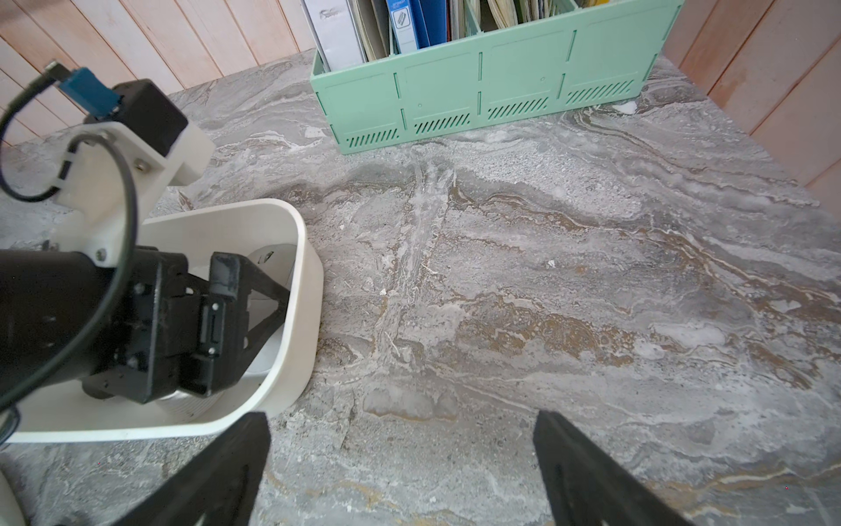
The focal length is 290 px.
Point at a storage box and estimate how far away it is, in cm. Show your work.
Pixel: (576, 59)
Edge pixels: (317, 95), (671, 26)
Size in pixels = √((671 − 317)² + (95 − 26)²) = 361 px
Actual size ≈ 32.7 cm
Depth = focal length × actual size / size in pixels = 290 × 32.7 / 361 = 26.3 cm
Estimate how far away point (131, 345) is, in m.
0.150
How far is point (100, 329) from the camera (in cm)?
14.7
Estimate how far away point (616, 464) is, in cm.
7.5
